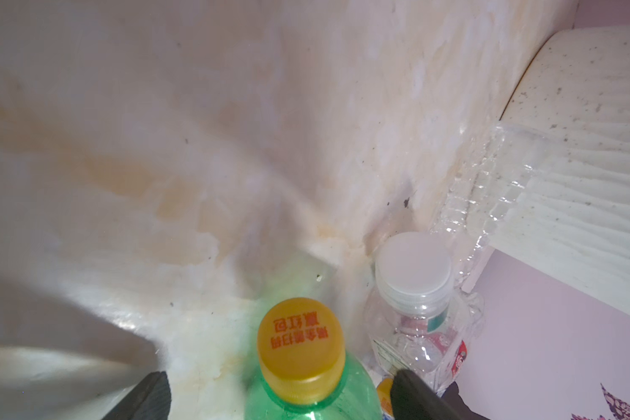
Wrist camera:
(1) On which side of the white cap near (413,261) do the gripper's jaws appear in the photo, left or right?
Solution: Left.
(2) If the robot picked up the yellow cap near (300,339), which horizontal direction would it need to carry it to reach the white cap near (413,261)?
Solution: Right.
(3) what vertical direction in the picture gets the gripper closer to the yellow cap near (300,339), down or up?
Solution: Up.
